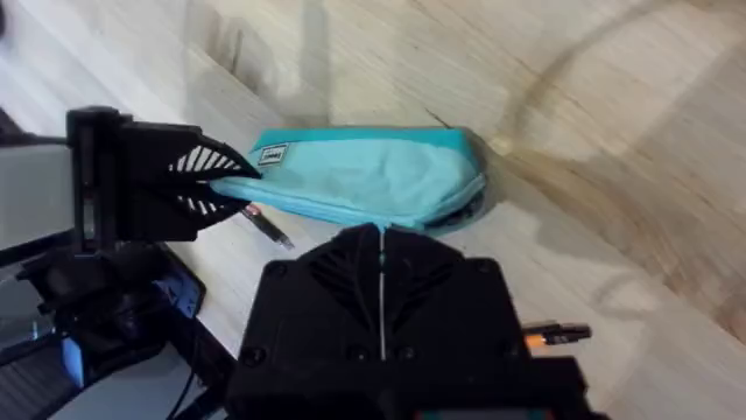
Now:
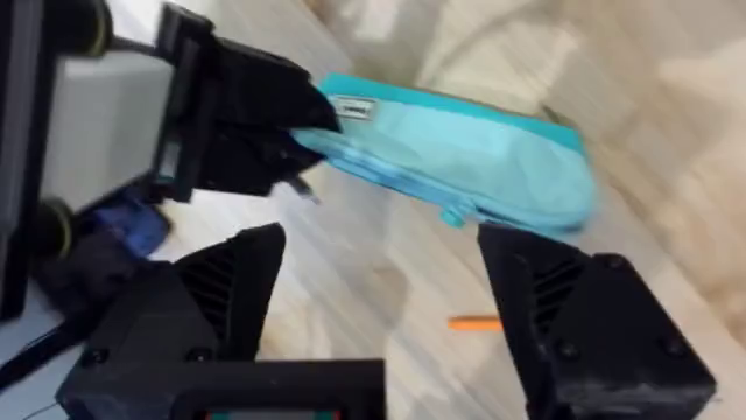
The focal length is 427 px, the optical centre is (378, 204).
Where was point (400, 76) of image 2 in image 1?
[318, 120]
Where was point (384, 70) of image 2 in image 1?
[305, 119]
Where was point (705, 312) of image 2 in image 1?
[679, 303]
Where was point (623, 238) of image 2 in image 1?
[555, 232]
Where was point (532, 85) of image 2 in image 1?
[418, 99]
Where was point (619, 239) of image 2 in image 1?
[552, 234]
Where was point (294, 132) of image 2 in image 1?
[211, 183]
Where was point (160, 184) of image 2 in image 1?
[87, 245]
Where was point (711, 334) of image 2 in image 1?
[698, 330]
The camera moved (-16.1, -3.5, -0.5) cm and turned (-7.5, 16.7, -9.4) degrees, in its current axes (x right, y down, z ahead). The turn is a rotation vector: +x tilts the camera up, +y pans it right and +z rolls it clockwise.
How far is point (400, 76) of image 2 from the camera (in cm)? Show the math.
In image 1: (318, 120)
Lens distortion: small
Corrected for the turn = (318, 120) rotated by (7.5, -16.7, 9.4) degrees = (199, 29)
Shift in x = 199 - 400 = -201 px
Pixels from centre = 199 - 378 = -179 px
Depth = (focal length · move right - pixels from centre · move ahead) / shift = (427 · (-16.1) - (-179) · (-0.5)) / (-201) = (-6874.7 - 89.5) / (-201) = -6964.2 / (-201) = 34.6 cm
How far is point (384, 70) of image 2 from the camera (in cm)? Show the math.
In image 1: (305, 119)
Lens distortion: small
Corrected for the turn = (305, 119) rotated by (7.5, -16.7, 9.4) degrees = (183, 24)
Shift in x = 183 - 384 = -201 px
Pixels from centre = 183 - 378 = -195 px
Depth = (focal length · move right - pixels from centre · move ahead) / shift = (427 · (-16.1) - (-195) · (-0.5)) / (-201) = (-6874.7 - 97.5) / (-201) = -6972.2 / (-201) = 34.7 cm
